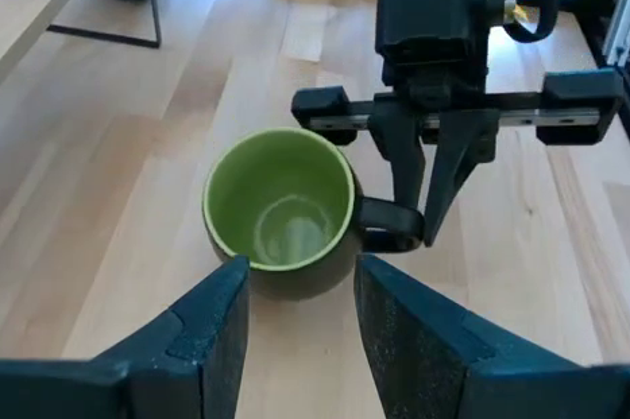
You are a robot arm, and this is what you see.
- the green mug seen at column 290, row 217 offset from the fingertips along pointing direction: 16.2 cm.
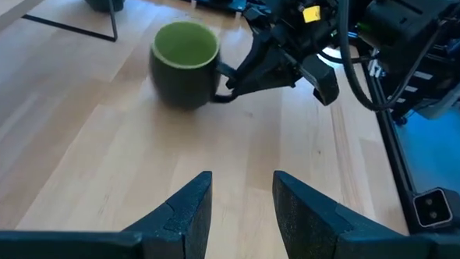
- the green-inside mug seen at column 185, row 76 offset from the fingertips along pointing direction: 22.4 cm.
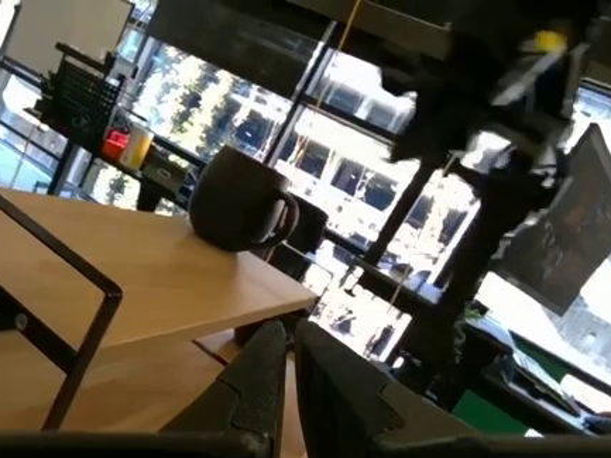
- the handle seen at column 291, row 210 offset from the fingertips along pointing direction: 41.6 cm.
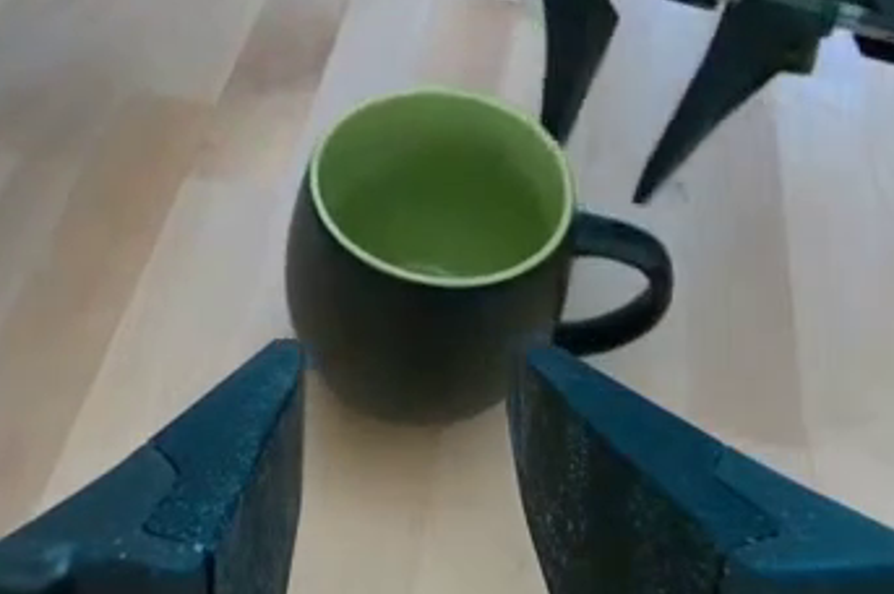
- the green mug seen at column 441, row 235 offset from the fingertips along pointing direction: 20.6 cm.
